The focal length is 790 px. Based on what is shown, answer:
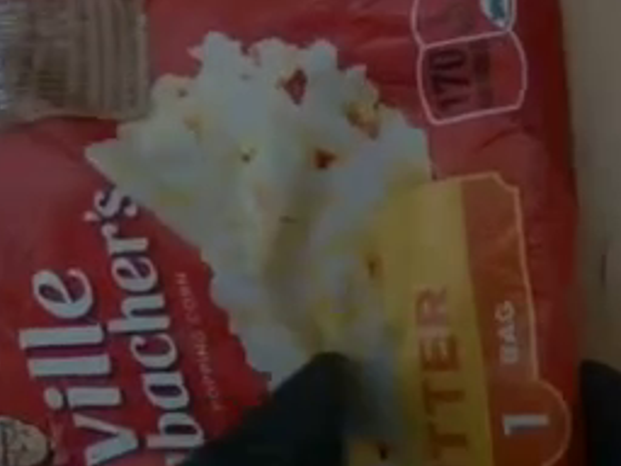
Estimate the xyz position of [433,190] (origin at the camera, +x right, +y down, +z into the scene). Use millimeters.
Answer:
(16, -5, 98)

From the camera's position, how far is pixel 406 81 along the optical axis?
4.01 inches

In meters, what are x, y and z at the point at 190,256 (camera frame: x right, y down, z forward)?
(-0.017, 0.003, 0.113)

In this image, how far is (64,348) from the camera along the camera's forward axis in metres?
0.12

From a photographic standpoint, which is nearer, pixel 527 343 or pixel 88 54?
pixel 527 343

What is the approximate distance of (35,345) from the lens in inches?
4.80

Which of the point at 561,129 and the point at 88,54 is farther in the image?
the point at 88,54

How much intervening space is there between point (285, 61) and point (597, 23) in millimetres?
43

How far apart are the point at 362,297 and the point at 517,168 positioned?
0.03m

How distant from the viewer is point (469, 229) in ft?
0.31

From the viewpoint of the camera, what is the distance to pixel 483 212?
0.310 feet

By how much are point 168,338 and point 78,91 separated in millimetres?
40

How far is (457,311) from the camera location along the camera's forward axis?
94 mm

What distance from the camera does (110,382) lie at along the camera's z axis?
0.386ft

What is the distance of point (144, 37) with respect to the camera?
0.12 m

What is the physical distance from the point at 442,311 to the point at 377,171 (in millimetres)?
20

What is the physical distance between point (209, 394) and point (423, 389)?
33 millimetres

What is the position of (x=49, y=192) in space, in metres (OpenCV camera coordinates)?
(-0.038, -0.006, 0.122)

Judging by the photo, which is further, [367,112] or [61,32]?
[61,32]

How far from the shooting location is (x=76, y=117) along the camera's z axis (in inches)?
4.79
